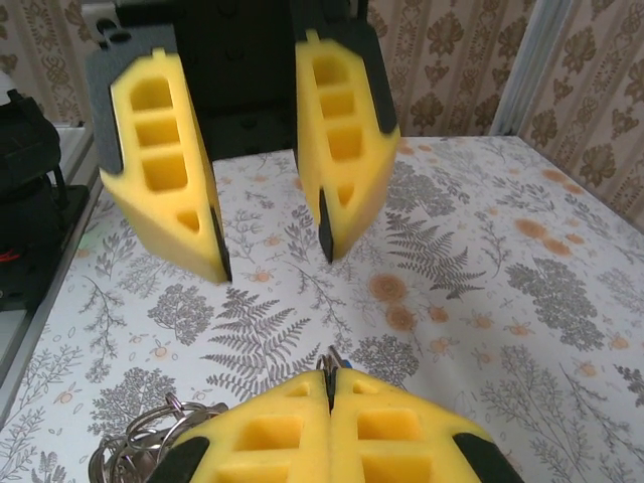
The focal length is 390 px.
| depth to the spot at pixel (x=440, y=414) (cm) | 7.0 |
| the spot at pixel (x=469, y=129) distance from lens (cm) | 82.0 |
| closer: the spot at pixel (x=344, y=317) or the spot at pixel (x=148, y=391) | spot at pixel (x=148, y=391) |
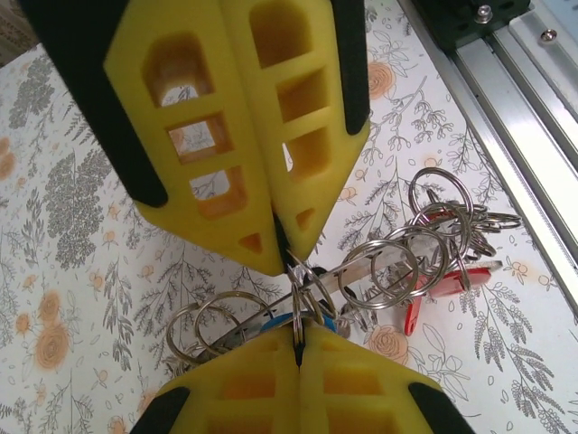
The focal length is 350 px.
| depth to the spot at pixel (x=106, y=245) (cm) | 36.5 |
| the spot at pixel (x=263, y=139) distance from lens (cm) | 6.7 |
| closer: the spot at pixel (x=166, y=281) or the spot at pixel (x=196, y=74) | spot at pixel (x=196, y=74) |
